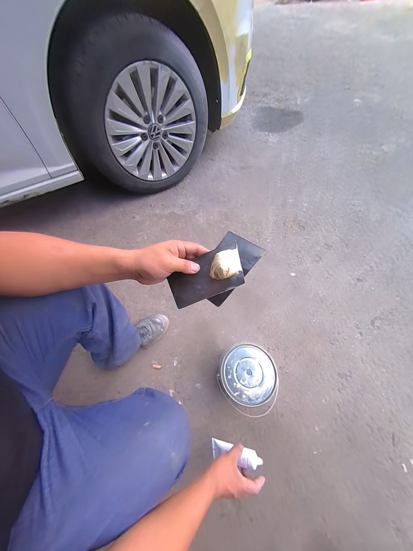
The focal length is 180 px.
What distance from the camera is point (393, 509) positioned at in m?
0.48

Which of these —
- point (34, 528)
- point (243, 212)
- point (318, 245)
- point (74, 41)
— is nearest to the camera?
point (34, 528)

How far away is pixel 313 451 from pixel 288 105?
7.891ft

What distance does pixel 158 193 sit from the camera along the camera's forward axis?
3.547 ft

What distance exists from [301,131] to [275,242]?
1154mm

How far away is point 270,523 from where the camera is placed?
47.2 centimetres

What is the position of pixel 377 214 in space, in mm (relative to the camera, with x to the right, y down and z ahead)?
(909, -325, 948)

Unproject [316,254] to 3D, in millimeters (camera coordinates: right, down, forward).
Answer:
(522, -102, 846)

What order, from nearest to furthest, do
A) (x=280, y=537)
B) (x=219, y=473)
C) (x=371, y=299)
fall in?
(x=219, y=473) → (x=280, y=537) → (x=371, y=299)

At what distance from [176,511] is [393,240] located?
1.26 meters

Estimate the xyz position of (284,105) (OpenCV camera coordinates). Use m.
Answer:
(0.709, -1.547, 1.627)

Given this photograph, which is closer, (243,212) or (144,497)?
(144,497)

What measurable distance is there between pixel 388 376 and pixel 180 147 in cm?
134.6

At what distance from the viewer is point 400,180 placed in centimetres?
108.0

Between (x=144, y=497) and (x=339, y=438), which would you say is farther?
(x=339, y=438)

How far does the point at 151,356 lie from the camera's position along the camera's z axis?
0.66 metres

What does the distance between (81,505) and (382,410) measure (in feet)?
2.70

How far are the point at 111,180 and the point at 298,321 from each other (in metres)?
1.12

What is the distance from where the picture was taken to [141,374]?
2.061ft

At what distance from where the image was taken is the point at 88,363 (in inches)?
24.50

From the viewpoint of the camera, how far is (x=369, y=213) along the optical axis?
37.66 inches

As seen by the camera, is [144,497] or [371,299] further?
[371,299]

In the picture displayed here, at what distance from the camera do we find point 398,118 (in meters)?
1.42
